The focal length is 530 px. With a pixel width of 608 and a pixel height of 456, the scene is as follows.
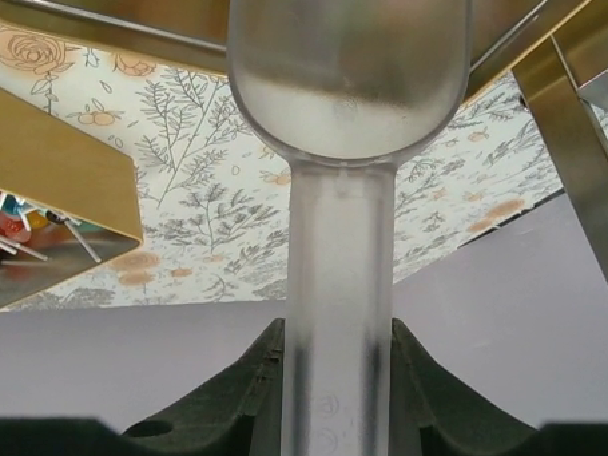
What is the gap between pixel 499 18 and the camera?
198 millimetres

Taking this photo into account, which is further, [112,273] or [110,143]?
[112,273]

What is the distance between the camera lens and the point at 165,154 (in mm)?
309

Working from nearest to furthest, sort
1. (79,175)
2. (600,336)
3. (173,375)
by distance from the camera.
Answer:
(79,175)
(600,336)
(173,375)

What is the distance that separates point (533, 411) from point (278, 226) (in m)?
0.36

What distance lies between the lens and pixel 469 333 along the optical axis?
2.054 feet

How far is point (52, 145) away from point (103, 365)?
0.35 m

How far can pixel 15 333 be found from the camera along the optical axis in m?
0.51

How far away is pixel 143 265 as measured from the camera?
45.0 cm

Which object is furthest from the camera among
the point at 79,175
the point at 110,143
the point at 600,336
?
the point at 600,336

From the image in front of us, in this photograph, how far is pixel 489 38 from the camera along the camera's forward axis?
7.88 inches

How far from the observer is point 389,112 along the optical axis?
97 millimetres

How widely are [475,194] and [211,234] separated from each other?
23.4 centimetres

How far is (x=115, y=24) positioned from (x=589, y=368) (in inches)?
20.88

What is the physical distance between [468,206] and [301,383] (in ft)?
1.36

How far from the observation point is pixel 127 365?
55.2 centimetres

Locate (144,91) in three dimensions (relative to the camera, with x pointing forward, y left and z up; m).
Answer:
(0.258, 0.075, 0.064)

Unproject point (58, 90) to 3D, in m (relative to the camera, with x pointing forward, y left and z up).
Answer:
(0.245, 0.109, 0.061)

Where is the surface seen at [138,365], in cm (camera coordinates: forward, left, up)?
(55.8, 17.4, -14.5)

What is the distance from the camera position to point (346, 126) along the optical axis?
9.7 cm

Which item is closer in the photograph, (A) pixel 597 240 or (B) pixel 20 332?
(A) pixel 597 240

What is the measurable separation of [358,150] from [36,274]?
297 millimetres

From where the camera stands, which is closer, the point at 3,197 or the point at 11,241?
the point at 3,197
